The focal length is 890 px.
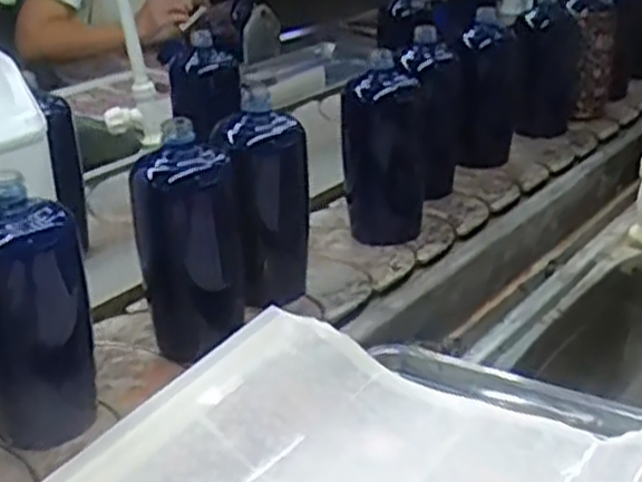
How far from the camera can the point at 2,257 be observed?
579mm

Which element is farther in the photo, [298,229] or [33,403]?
[298,229]

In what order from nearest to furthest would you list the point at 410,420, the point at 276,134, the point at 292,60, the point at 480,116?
1. the point at 410,420
2. the point at 276,134
3. the point at 480,116
4. the point at 292,60

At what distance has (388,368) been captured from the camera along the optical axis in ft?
2.323

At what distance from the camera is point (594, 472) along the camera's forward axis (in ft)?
1.866

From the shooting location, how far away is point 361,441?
629mm

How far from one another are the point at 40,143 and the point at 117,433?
25.2 centimetres

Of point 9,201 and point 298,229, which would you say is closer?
point 9,201

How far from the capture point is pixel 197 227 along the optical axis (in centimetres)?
70.5

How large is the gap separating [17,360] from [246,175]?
263mm

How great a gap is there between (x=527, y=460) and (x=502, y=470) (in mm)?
21

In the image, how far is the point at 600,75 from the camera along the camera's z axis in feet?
4.364

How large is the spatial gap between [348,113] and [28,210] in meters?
0.401

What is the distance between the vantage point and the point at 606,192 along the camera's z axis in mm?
1158

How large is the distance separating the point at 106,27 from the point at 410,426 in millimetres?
1457

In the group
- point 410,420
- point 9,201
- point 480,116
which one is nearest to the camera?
point 9,201

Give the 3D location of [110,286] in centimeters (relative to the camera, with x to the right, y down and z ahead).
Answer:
(-23.4, 5.0, 99.1)

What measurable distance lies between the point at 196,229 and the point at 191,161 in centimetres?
5.4

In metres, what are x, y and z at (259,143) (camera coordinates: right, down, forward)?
(-0.054, -0.085, 0.778)

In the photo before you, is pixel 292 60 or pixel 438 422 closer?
pixel 438 422

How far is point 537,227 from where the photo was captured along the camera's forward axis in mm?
945

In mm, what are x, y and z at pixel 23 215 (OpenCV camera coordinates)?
(-200, -17, 596)

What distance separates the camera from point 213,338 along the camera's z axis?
0.733 m
